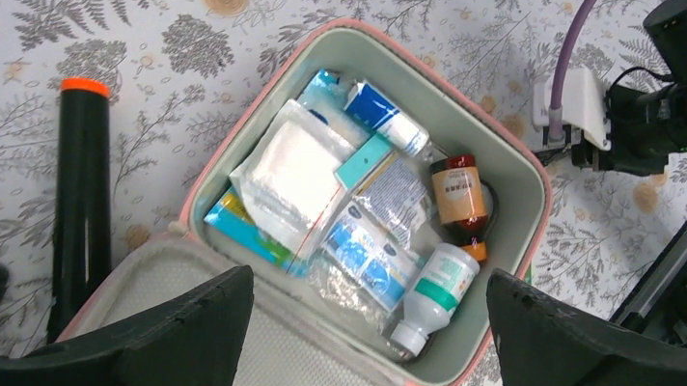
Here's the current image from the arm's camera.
Should the operator aim the camera further left or right to frame the orange cap at (79, 83) in the middle?
Left
Which direction, right or left, do you sweep the orange cap at (79, 83) to get it farther from the gripper, as the camera sees it?
Left
Which side of the photo, top or bottom, should a crop start from so that the orange cap at (79, 83) disappears before the bottle at (431, 301)?
Top
If I nudge the bottle at (431, 301) horizontally to decrease its separation from the gripper, does it move left or right?
Left
If the picture were flipped upside down, would the bottle at (431, 301) be above the orange cap at (79, 83)?
Yes
